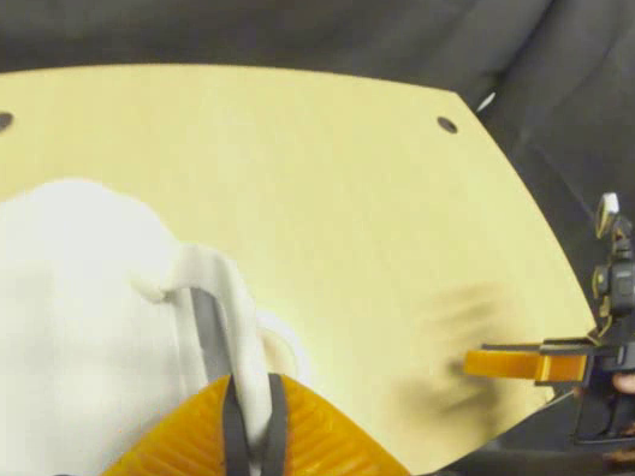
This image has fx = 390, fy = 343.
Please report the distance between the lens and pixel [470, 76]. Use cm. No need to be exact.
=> 116 cm, roughly.
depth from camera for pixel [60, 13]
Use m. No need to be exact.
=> It's roughly 0.59 m from the lens.
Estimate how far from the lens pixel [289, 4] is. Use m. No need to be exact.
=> Approximately 0.79 m.
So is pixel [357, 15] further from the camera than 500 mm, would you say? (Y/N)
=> Y
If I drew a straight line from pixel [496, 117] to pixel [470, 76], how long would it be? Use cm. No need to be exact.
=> Best guess: 23 cm.
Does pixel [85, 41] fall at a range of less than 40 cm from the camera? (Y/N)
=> N
